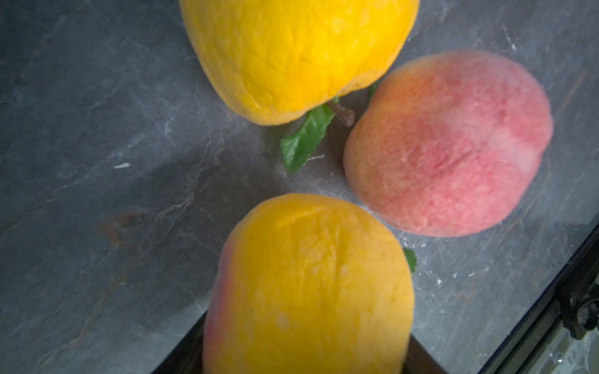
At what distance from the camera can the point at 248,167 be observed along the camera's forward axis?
11.2 centimetres

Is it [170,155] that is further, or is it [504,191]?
[170,155]

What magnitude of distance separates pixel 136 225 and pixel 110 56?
6.8cm

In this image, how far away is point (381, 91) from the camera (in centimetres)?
9.8

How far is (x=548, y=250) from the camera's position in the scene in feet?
0.74

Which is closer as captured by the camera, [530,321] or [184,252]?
[184,252]

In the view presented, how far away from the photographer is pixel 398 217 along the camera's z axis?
9.2 cm

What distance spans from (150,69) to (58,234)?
0.08 m

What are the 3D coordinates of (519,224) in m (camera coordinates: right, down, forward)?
(0.206, 0.033, 0.203)

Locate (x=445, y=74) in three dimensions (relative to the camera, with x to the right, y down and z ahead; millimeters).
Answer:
(53, -39, 79)

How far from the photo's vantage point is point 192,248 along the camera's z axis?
0.347 ft

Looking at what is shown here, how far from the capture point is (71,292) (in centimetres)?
9.0

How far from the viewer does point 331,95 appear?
67mm

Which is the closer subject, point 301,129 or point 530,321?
point 301,129

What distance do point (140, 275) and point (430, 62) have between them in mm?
154

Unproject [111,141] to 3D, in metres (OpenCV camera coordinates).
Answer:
(-0.081, -0.018, 0.090)

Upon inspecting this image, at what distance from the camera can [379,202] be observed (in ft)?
0.31

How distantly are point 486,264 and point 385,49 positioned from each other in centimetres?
21.5

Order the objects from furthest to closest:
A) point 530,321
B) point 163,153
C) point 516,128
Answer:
point 530,321, point 163,153, point 516,128

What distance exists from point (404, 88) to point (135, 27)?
0.378ft

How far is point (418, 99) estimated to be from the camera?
8.1 cm

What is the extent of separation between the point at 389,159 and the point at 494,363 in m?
0.26

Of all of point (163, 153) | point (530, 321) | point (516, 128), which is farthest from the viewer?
point (530, 321)
